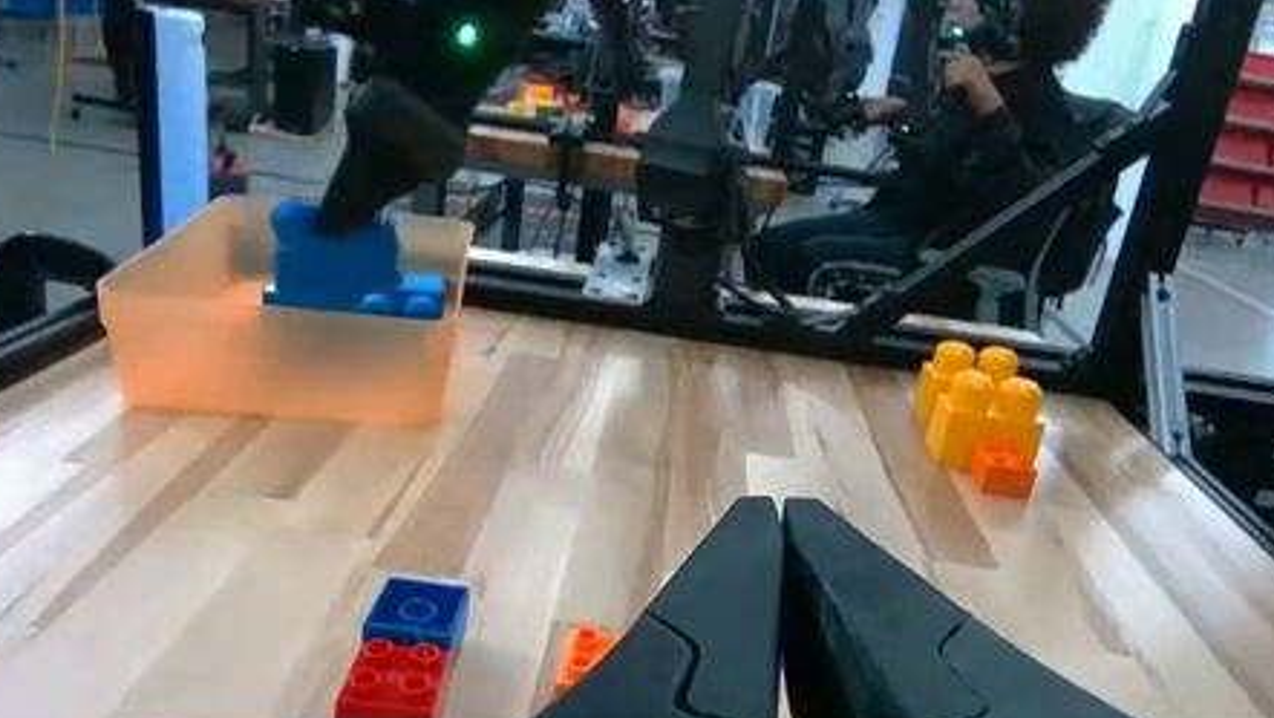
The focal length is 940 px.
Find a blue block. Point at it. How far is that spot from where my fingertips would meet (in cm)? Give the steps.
Where the fingertips would meet: at (787, 546), depth ≈ 11.0 cm
Blue block: at (422, 606), depth ≈ 35.2 cm
Forward = object depth - fingertip depth = 35.2 - 11.0 = 24.2 cm
Right of the fingertips ≈ -11.5 cm
Down from the fingertips ≈ 6.5 cm
Distance = sqrt(forward^2 + right^2 + down^2) = sqrt(24.2^2 + (-11.5)^2 + 6.5^2) = 27.6 cm
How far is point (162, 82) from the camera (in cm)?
240.8
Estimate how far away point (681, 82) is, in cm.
70.3
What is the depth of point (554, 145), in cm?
172.2
